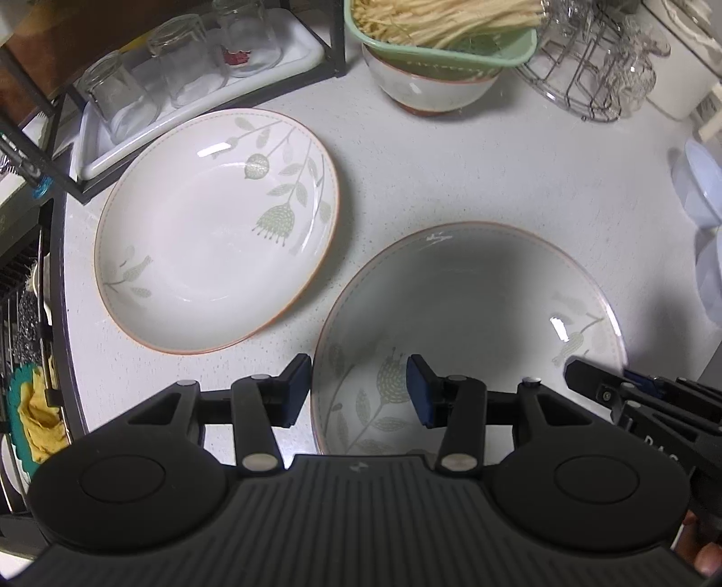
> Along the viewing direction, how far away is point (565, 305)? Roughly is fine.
185 mm
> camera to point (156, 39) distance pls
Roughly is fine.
206 mm
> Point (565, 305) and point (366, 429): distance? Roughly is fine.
143 mm
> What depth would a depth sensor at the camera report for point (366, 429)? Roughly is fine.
176 mm
